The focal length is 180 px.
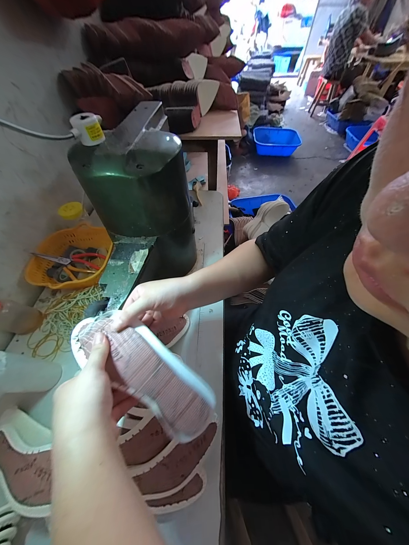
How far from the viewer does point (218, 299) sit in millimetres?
334

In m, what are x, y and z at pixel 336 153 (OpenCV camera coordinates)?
(1.524, -1.376, 2.042)

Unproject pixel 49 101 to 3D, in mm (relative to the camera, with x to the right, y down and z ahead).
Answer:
(-458, -507, 524)

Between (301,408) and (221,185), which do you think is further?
(221,185)

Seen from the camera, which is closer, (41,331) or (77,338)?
(77,338)

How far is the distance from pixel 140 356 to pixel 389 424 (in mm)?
246

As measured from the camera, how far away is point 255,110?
2.045 m

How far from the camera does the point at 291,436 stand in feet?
0.620

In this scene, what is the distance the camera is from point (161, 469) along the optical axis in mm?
253

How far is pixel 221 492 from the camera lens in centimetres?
29.0

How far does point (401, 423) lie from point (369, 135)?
8.395ft

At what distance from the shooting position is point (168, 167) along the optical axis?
11.81 inches

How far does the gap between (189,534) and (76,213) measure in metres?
0.730

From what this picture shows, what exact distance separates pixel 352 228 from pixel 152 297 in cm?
25.6

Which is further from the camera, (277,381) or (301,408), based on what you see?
(277,381)

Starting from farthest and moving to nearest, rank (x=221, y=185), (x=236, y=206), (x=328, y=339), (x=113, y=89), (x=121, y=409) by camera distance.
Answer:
(x=236, y=206), (x=221, y=185), (x=113, y=89), (x=121, y=409), (x=328, y=339)

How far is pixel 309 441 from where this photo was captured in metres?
0.176

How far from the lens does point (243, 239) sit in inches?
41.60

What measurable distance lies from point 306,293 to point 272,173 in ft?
7.313

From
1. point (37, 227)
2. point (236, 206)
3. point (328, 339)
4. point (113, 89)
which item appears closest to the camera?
point (328, 339)

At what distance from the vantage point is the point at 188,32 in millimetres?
601

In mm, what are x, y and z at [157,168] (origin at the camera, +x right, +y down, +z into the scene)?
(-77, -172, 292)

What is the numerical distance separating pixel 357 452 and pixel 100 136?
0.496 meters
